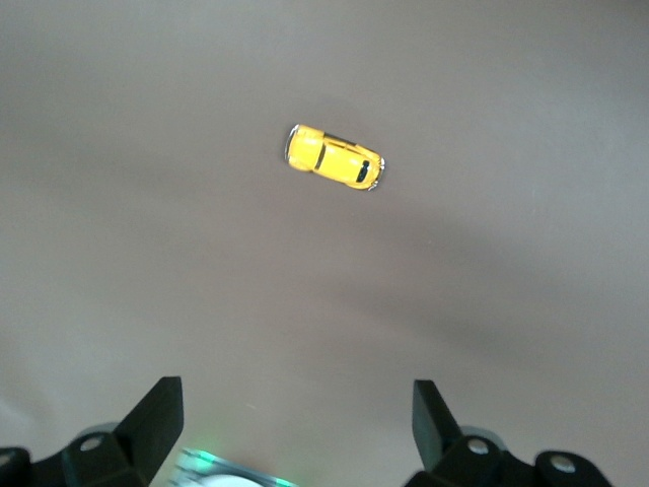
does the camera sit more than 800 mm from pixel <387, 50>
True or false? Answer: False.
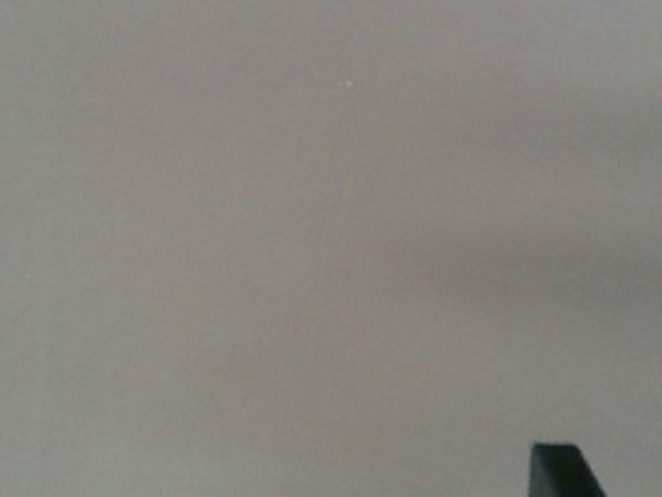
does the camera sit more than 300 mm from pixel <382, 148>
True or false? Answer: True.
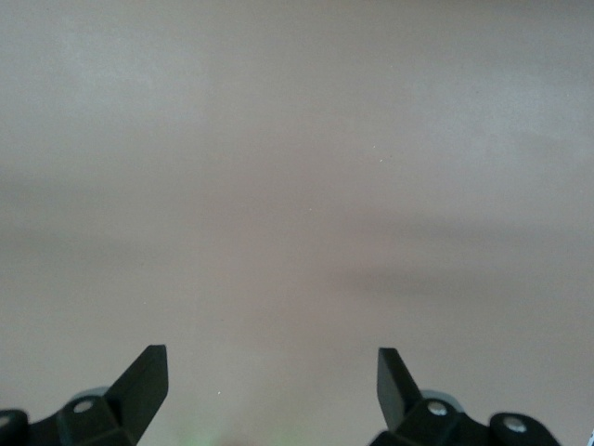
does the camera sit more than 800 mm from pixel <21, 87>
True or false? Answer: False.
